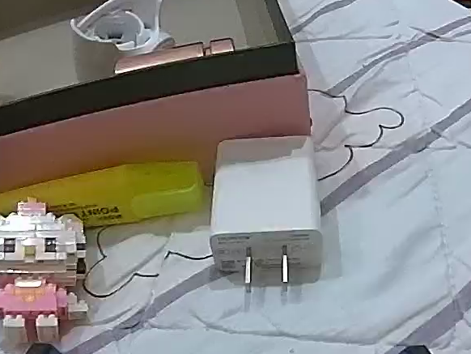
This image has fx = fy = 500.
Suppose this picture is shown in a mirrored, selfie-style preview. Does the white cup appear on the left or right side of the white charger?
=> right
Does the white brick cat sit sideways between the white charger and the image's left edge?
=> yes
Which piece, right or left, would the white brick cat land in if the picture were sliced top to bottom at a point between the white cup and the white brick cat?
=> left
